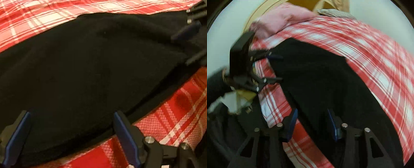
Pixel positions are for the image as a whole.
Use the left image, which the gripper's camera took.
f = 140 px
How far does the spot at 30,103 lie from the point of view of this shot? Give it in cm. 11.4
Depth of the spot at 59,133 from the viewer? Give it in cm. 10.6
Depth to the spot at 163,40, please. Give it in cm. 19.2
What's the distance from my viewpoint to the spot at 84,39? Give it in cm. 16.4
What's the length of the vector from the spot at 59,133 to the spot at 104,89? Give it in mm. 61
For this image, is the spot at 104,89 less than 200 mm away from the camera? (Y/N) Y
